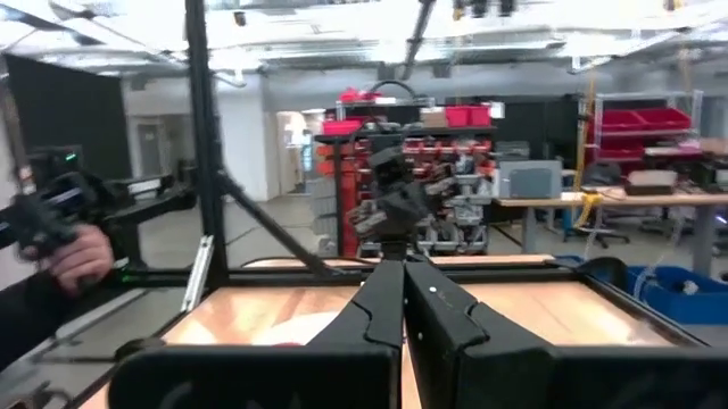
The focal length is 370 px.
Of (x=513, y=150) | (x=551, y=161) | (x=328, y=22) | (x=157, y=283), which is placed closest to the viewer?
(x=157, y=283)

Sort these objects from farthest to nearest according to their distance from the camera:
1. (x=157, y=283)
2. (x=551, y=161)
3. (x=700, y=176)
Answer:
(x=700, y=176), (x=551, y=161), (x=157, y=283)

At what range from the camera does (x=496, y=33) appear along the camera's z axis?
13.943ft

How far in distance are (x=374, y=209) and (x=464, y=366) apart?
0.51 m

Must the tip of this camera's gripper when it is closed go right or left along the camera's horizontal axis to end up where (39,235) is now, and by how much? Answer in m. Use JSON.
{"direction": "left", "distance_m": 0.429}

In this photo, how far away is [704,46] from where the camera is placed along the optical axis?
422.9 centimetres

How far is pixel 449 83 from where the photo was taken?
4.57 meters

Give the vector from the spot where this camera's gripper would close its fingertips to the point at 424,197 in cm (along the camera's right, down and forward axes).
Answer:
(7.9, -3.1, 45.1)

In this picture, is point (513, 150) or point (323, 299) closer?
point (323, 299)

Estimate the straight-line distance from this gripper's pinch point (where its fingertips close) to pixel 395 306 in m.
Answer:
0.04

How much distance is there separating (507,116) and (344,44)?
2.14 meters

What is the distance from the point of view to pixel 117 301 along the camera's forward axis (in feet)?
9.30

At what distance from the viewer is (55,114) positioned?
85.92 inches

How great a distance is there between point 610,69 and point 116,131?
5.27 meters

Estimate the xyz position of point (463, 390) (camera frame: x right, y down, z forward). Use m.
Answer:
(0.015, 0.029, 0.058)

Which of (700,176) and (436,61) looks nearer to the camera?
(700,176)

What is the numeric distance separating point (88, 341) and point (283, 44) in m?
3.68

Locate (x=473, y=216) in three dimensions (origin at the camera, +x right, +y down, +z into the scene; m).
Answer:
(0.634, 0.064, 2.169)

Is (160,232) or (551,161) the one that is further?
(160,232)

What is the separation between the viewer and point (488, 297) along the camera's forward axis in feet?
2.13

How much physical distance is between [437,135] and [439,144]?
0.200 ft

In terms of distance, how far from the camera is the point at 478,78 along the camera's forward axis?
4538 millimetres

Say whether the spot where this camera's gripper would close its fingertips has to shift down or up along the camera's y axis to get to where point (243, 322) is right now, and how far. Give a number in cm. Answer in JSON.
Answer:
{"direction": "down", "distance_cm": 17.0}

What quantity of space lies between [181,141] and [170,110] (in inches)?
15.97

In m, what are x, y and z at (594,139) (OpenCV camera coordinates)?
(2.092, -0.610, 3.349)

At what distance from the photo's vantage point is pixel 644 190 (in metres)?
2.21

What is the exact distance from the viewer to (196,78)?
695mm
